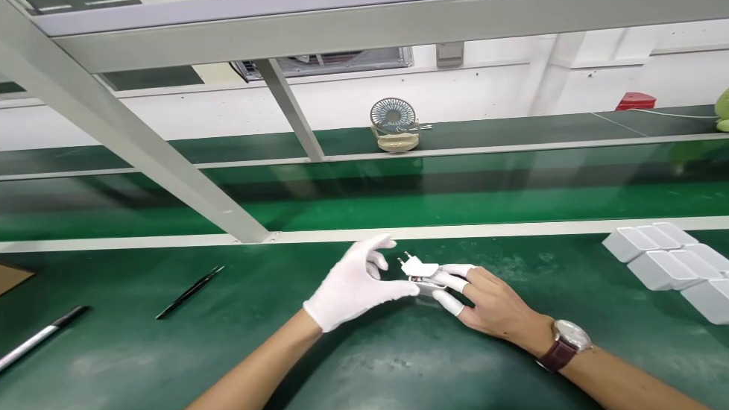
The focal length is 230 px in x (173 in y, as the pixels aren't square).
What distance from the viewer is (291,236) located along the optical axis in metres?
0.55

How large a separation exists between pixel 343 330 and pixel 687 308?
0.51m

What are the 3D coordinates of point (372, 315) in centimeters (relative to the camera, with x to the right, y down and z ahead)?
(1.5, 22.2, 36.6)

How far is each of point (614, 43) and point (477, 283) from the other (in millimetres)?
2103

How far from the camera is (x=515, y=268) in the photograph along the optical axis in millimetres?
366

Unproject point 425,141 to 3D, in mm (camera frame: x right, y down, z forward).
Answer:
(276, -381, 1010)

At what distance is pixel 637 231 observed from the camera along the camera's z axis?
316 millimetres

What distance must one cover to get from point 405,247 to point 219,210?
13.97 inches

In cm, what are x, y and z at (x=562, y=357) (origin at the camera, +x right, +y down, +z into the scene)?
(21.9, 22.5, 22.6)

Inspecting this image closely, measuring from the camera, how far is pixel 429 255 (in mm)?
431

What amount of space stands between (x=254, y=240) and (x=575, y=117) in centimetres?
132.0

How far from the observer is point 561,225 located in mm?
341

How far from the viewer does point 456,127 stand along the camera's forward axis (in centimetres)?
96.7

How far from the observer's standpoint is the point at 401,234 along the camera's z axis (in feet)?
1.22

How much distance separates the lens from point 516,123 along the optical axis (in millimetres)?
905

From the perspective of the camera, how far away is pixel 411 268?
337 millimetres
